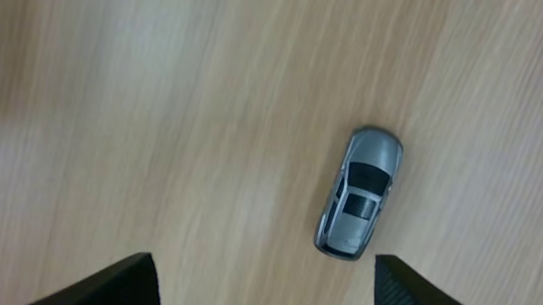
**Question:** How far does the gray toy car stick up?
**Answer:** 2.2cm.

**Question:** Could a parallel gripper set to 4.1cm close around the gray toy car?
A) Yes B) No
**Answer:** A) Yes

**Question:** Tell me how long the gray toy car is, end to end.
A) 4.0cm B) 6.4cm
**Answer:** B) 6.4cm

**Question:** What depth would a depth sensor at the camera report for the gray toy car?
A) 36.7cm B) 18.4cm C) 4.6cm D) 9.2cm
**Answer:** B) 18.4cm

